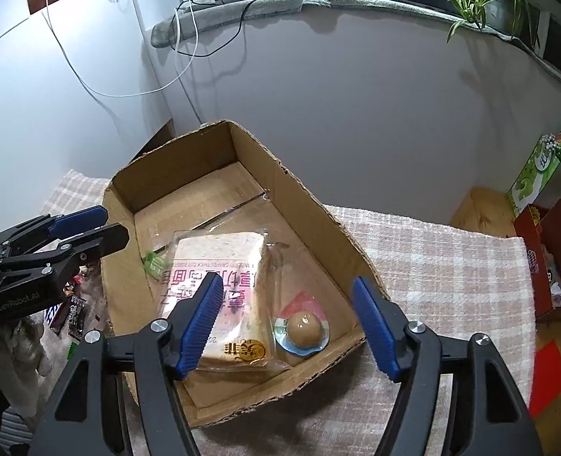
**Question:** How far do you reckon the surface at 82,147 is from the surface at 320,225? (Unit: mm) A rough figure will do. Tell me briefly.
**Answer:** 584 mm or so.

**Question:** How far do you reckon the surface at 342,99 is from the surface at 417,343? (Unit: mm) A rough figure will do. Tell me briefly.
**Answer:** 558 mm or so.

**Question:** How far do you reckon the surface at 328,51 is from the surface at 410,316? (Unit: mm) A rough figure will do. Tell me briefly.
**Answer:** 510 mm or so.

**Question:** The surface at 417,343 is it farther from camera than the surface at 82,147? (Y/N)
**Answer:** N

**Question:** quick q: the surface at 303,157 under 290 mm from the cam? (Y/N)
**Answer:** N

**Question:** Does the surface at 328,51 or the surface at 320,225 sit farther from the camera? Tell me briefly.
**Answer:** It would be the surface at 328,51.

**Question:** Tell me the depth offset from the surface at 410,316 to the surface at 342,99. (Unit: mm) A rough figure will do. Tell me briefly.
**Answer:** By about 325 mm.

